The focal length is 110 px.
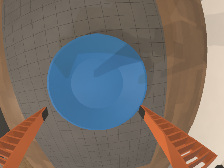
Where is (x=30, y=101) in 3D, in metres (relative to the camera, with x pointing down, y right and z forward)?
(0.035, -0.162, 0.168)

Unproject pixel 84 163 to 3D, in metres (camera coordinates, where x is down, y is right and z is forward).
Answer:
(0.220, -0.066, 0.234)

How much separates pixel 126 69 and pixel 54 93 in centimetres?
11.9

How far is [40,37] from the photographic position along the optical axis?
0.140 m

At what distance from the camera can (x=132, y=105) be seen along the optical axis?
175 mm

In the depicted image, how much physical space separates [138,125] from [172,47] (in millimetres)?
170

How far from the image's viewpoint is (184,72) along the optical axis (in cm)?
19.6

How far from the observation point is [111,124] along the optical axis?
0.581 feet

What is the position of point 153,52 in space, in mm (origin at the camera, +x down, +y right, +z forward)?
(-54, 73, 175)

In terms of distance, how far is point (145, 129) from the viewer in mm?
220

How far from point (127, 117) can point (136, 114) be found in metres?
0.038

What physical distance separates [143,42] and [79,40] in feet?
0.343

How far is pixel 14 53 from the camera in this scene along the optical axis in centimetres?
13.7

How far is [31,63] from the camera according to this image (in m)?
0.149

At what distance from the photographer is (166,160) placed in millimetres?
286

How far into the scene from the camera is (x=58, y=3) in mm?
129
